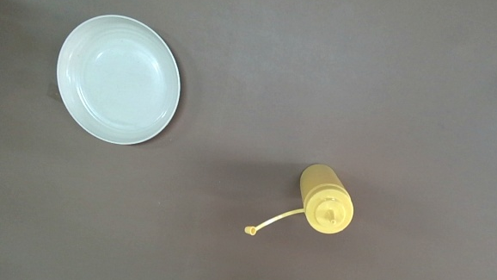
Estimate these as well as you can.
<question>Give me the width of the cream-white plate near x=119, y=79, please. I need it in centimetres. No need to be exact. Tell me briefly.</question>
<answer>About 20 centimeters across.</answer>
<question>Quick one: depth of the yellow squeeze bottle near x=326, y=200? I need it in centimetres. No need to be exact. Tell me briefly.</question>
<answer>Roughly 42 centimeters.</answer>
